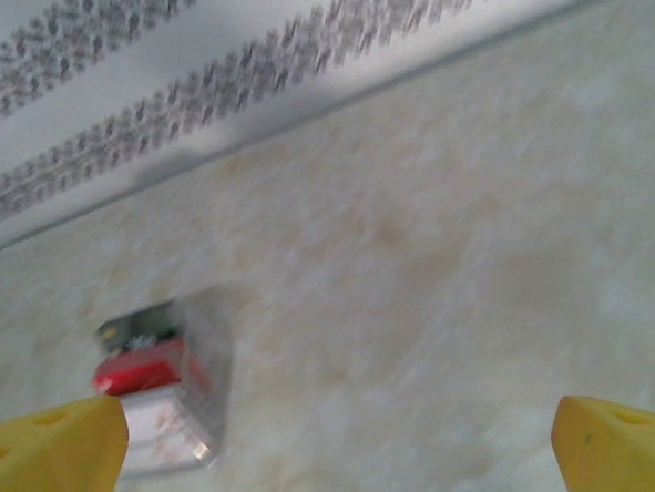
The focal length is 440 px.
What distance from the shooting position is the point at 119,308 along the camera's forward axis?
1.735ft

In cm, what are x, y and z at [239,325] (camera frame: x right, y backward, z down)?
(-8.3, -41.6, 7.6)

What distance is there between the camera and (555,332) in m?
0.277

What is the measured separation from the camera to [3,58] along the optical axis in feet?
1.804

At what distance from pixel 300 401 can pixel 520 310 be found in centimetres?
17.7

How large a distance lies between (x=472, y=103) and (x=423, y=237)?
0.164 metres

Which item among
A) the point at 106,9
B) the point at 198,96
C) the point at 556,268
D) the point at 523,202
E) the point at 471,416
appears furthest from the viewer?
the point at 198,96

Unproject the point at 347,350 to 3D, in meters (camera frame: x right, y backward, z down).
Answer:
(0.016, -0.344, 0.083)

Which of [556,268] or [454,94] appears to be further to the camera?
[454,94]

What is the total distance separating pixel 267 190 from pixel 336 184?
9.6 centimetres

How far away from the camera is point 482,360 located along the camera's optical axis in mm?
290

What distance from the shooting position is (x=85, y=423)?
0.080 metres

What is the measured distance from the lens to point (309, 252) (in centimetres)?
42.7

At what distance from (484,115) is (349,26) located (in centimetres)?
19.5

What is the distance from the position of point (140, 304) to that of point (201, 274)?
8.9cm

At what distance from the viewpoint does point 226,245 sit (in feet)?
1.629

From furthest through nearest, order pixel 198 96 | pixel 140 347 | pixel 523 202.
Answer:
pixel 198 96, pixel 140 347, pixel 523 202

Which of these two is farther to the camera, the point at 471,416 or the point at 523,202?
the point at 523,202

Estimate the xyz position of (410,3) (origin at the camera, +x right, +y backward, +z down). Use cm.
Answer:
(9.1, -47.5, -26.4)

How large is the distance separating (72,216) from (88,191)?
0.065 meters

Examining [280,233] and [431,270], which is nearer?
[431,270]

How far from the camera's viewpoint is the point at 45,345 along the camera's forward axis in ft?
1.833

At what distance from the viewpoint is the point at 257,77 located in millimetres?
553
